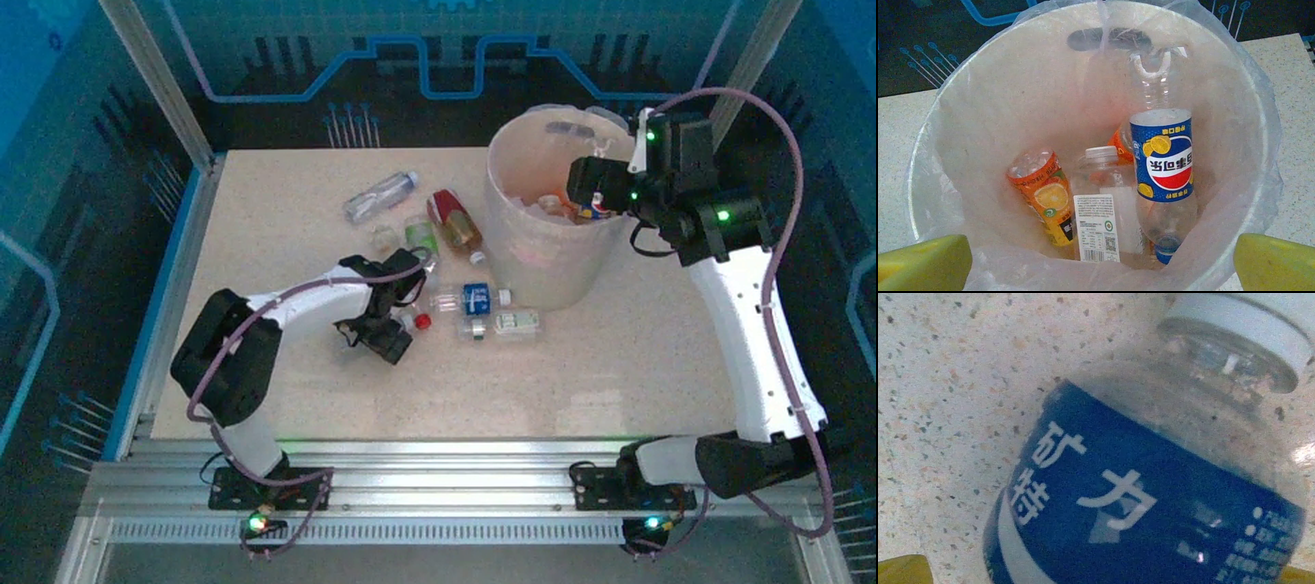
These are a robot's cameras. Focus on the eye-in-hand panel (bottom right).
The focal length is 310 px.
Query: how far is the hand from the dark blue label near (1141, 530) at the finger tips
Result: About 5.1 centimetres.
